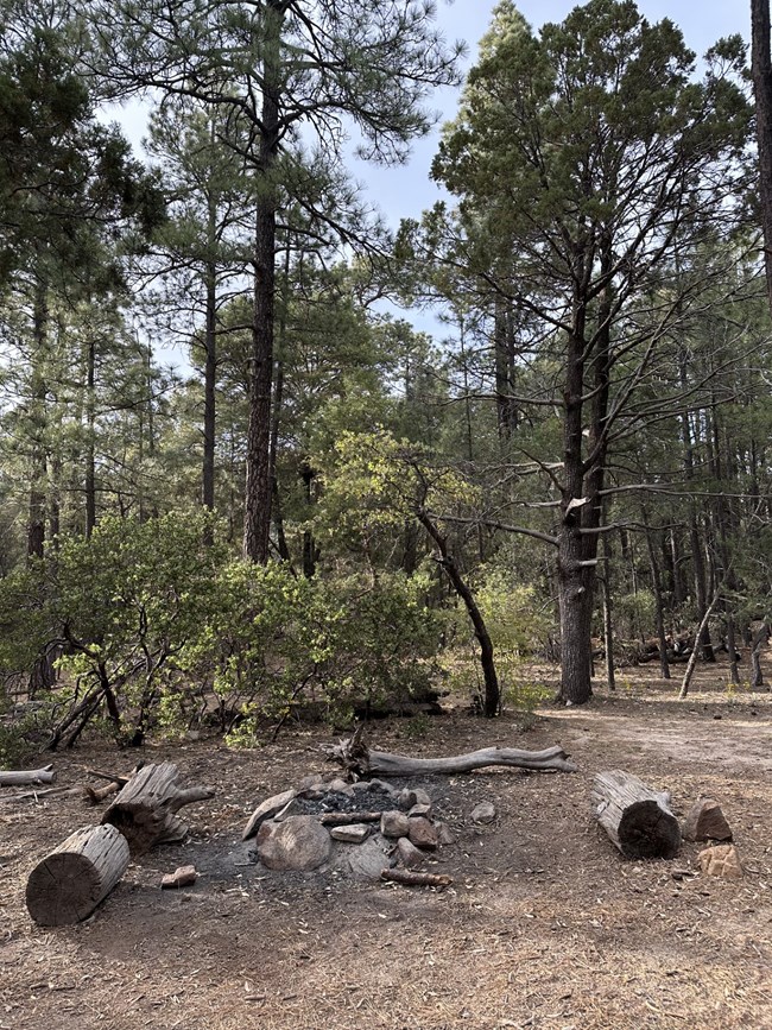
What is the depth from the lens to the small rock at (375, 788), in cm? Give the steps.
Opposite edges: (350, 786), (394, 789)
Real size across the view ≈ 31.9 cm
Apparent size = √((394 - 350)² + (789 - 786)²) = 44 px
Focal length ≈ 630 px
Depth = focal length × real size / apparent size = 630 × 31.9 / 44 = 456.8 cm
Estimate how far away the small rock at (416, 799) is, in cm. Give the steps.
Opposite edges: (397, 801), (431, 801)
Real size across the view ≈ 23.8 cm
Apparent size = 431 - 397 = 34 px
Depth = focal length × real size / apparent size = 630 × 23.8 / 34 = 441.0 cm
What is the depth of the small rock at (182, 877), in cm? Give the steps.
Opposite edges: (161, 881), (198, 875)
Real size across the view ≈ 20.8 cm
Apparent size = √((198 - 161)² + (881 - 875)²) = 37 px
Depth = focal length × real size / apparent size = 630 × 20.8 / 37 = 354.2 cm
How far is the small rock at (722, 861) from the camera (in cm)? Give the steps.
Opposite edges: (696, 861), (740, 861)
Real size across the view ≈ 24.5 cm
Apparent size = 740 - 696 = 44 px
Depth = focal length × real size / apparent size = 630 × 24.5 / 44 = 350.8 cm
